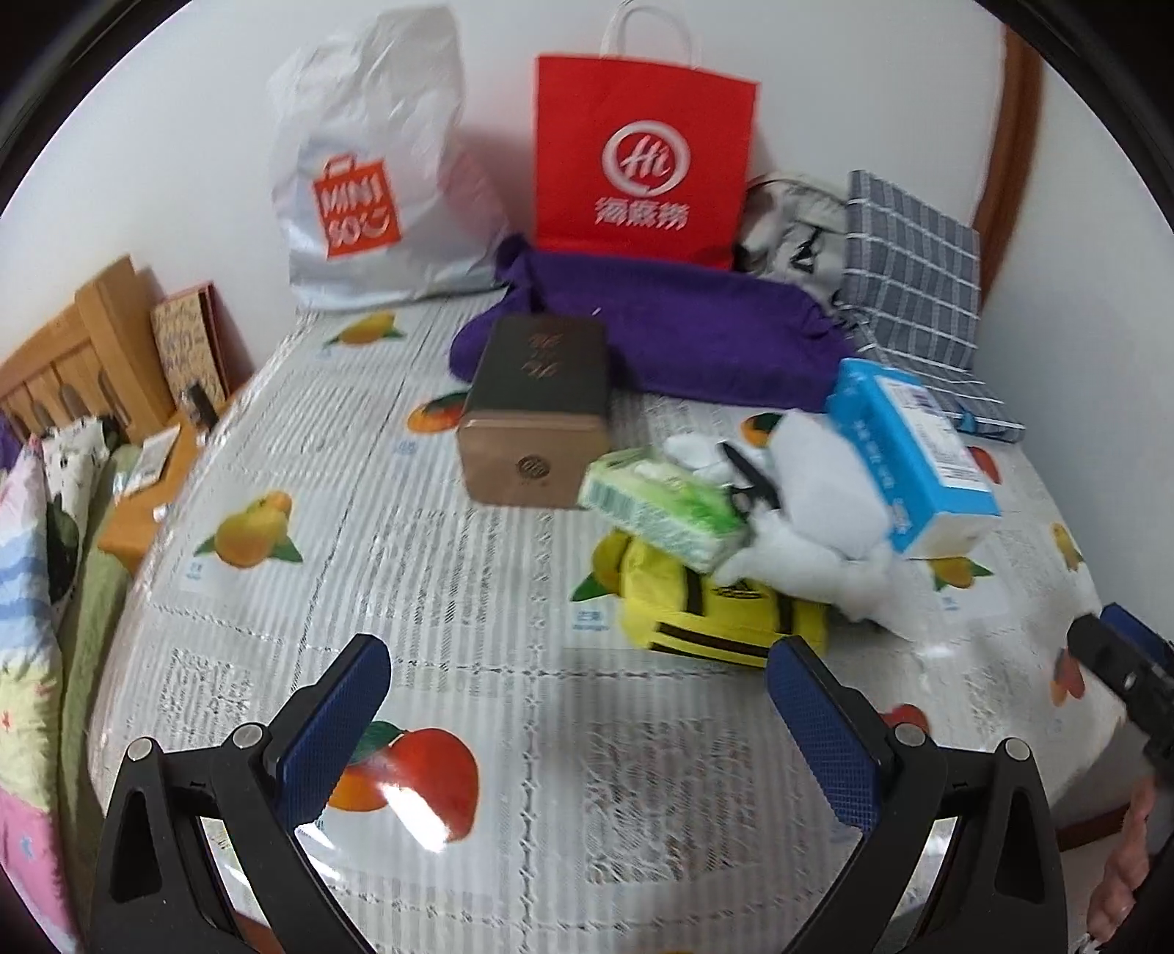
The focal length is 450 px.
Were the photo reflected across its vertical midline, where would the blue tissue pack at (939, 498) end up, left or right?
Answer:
left
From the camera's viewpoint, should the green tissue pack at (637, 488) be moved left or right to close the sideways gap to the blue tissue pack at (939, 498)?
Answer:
right
